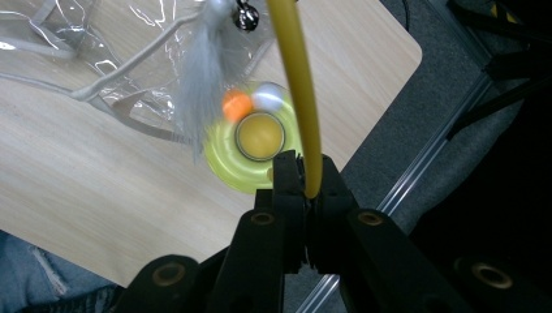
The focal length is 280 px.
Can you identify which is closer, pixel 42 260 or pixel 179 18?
pixel 179 18

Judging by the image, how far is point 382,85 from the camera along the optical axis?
47.4 cm

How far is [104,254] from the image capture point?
16.46 inches

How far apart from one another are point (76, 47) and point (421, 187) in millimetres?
1342

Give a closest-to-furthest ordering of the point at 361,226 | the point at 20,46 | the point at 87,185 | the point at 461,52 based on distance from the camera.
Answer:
the point at 361,226 → the point at 20,46 → the point at 87,185 → the point at 461,52

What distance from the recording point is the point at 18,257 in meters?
0.425

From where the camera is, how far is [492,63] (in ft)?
4.046

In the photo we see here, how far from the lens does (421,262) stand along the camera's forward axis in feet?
0.181

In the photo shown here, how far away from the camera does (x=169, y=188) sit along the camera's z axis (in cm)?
42.3

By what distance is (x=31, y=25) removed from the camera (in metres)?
0.347

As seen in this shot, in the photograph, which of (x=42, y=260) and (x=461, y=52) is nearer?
(x=42, y=260)

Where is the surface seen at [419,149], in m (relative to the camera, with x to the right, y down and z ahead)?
(0.642, -0.030, 1.255)

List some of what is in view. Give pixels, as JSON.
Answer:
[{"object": "white ball", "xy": [267, 97]}, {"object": "small bell", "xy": [245, 14]}, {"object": "orange ball", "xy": [236, 103]}, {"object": "white feather", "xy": [198, 84]}]

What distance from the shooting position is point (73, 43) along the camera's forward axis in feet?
1.181

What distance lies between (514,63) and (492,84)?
141mm

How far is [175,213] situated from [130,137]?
12.8 cm

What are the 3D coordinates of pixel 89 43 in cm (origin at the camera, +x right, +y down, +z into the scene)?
(-24.3, -14.7, 36.6)

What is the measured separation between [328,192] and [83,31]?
1.378 ft
